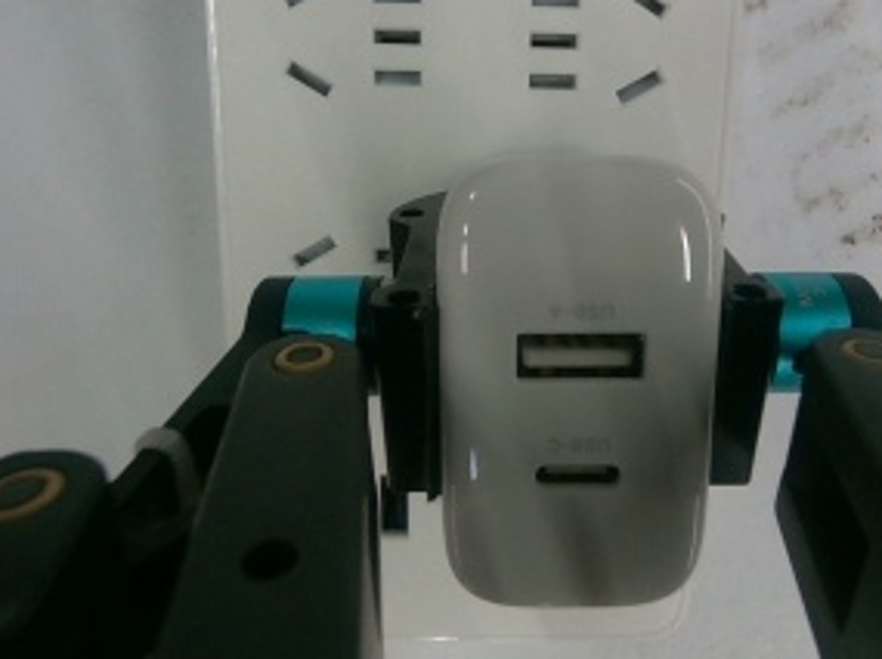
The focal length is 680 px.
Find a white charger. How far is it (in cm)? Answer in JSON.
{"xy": [574, 382], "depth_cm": 8.5}
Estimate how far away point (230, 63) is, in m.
0.108
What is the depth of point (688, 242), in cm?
8.2
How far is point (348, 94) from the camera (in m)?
0.109
